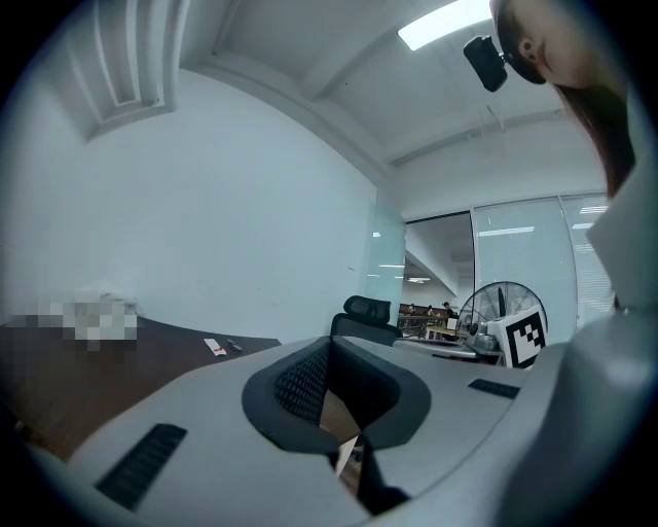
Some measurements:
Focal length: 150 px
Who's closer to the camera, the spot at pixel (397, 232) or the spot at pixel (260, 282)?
The spot at pixel (260, 282).
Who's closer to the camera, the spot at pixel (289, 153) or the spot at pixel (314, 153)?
The spot at pixel (289, 153).
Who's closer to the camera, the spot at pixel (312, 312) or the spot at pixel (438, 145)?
The spot at pixel (312, 312).
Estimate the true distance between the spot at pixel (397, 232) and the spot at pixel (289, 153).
6.0ft.
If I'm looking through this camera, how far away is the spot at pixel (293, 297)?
3.9ft.
